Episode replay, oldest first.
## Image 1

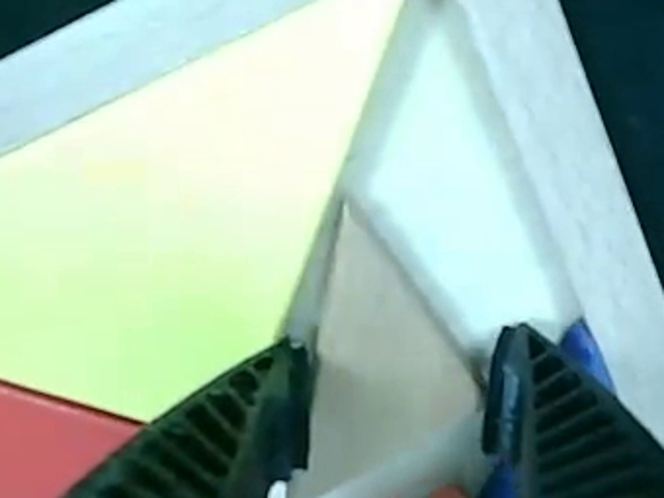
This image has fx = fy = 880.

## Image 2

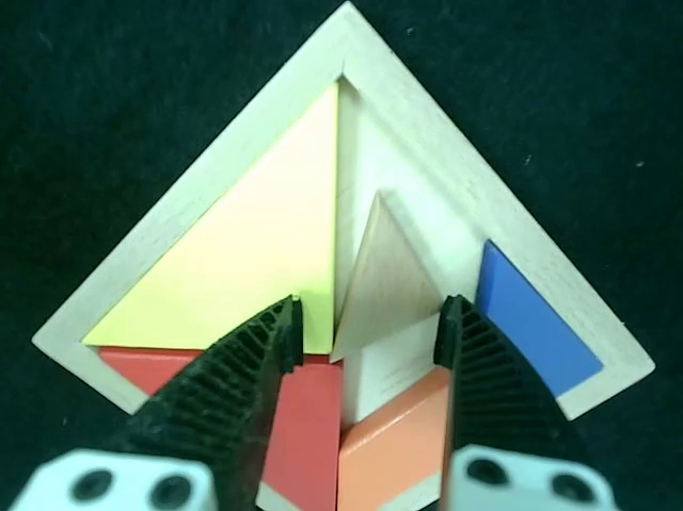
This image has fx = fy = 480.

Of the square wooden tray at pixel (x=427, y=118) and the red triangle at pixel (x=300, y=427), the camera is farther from the red triangle.
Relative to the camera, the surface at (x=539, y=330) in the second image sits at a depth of 135 mm.
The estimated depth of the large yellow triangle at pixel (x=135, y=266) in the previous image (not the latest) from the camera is 124 mm.
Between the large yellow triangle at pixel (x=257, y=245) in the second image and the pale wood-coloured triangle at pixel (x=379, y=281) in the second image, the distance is 34 mm.
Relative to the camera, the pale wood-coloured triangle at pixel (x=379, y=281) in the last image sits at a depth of 131 mm.
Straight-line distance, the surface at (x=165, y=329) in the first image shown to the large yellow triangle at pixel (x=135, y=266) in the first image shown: 11 mm.
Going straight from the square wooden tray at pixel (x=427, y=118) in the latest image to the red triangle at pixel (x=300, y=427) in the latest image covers 98 mm.
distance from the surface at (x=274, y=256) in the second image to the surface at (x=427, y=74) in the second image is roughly 59 mm
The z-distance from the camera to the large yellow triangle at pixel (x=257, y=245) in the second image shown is 127 mm.
